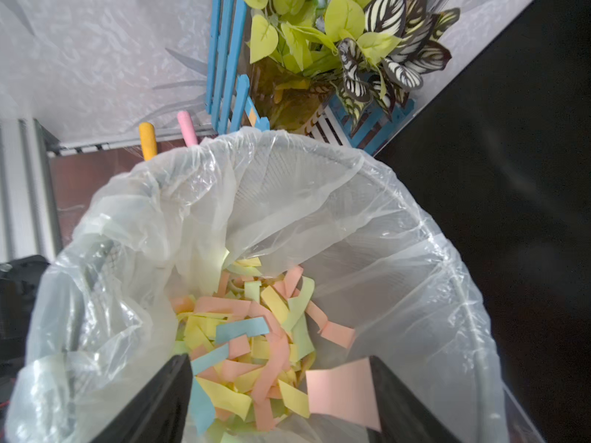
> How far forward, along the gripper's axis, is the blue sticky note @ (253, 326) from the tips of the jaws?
156 mm
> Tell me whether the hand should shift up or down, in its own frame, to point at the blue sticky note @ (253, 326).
down
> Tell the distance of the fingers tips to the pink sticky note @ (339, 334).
208 mm
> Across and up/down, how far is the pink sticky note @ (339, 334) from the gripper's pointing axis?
72 mm to the right / 141 mm down
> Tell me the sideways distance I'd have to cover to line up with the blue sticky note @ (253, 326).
27 mm to the left
